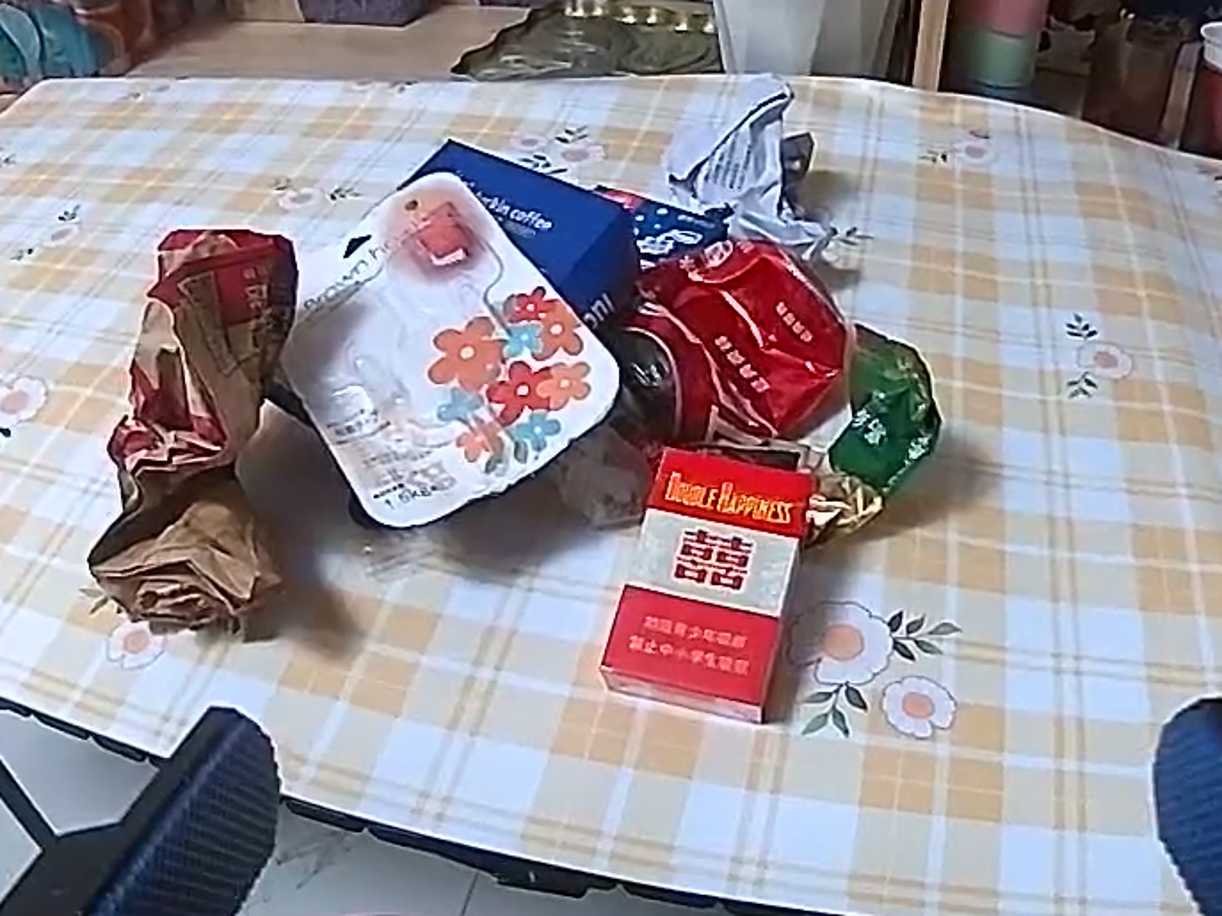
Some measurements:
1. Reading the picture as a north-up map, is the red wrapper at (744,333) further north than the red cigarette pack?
Yes.
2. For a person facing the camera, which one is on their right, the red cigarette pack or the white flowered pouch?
The white flowered pouch.
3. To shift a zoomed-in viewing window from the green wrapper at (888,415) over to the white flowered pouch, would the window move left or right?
Left.
